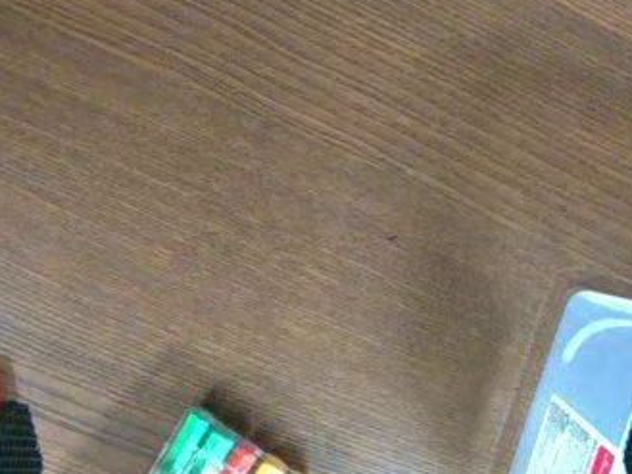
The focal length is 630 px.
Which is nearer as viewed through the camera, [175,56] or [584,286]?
[175,56]

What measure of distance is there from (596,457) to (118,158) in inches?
8.90

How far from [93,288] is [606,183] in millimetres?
241

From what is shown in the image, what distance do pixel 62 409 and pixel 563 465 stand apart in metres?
0.215

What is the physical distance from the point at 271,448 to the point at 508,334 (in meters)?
0.122

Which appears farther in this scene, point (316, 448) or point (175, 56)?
point (316, 448)

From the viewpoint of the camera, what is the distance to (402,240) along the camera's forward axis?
0.941 feet

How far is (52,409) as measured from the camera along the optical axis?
28.5 centimetres

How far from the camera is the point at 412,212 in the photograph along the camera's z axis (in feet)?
0.938

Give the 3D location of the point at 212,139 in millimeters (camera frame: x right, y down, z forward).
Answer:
(-46, -44, 277)

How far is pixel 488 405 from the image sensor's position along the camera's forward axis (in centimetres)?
29.7

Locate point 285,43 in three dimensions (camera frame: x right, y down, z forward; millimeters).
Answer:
(-14, -86, 275)

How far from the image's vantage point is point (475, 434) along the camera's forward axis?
298mm

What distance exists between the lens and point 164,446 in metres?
0.289

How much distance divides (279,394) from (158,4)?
0.182 metres

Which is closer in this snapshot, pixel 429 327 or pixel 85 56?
pixel 85 56

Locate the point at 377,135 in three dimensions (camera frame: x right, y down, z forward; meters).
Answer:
(0.028, -0.046, 0.281)

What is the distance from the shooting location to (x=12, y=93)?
0.270 meters

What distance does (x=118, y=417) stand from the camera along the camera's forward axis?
287 millimetres

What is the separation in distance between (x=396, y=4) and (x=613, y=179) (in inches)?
5.18

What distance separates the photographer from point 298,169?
281mm
